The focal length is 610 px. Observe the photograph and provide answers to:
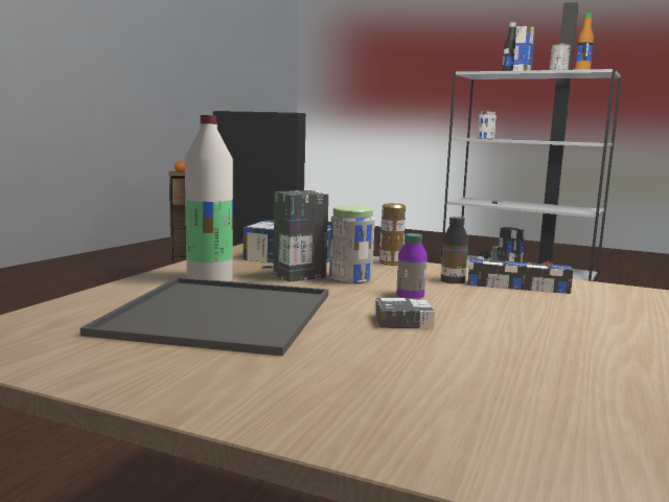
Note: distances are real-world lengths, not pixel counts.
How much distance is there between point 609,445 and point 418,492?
218mm

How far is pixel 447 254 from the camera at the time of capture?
1.213 metres

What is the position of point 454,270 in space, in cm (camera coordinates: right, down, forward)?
(23.6, 3.8, 121.3)

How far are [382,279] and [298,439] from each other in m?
0.668

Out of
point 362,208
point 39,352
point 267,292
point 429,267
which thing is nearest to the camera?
point 39,352

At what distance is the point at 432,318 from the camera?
934 mm

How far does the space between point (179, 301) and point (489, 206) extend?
204.4 cm

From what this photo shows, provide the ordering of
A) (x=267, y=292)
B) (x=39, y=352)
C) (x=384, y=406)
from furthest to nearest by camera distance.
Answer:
(x=267, y=292)
(x=39, y=352)
(x=384, y=406)

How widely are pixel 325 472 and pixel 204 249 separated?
0.682 m

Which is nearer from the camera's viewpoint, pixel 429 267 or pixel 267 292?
pixel 267 292

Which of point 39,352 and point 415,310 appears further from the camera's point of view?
point 415,310

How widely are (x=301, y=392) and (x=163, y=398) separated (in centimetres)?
15.1

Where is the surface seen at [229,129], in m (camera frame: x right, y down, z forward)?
(-0.444, -0.515, 2.601)

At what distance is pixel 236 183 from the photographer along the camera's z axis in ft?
8.634

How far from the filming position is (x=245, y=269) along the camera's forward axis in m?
1.286

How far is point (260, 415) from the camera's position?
2.092 ft

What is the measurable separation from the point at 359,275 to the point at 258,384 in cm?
50.1

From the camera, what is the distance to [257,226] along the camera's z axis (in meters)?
1.382

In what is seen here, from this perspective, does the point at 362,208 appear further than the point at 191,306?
Yes

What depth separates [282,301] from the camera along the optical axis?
1046 mm

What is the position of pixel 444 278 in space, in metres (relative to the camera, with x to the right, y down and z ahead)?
(0.220, 0.055, 1.225)

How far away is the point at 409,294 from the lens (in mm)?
1100

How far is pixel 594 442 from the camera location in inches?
23.76
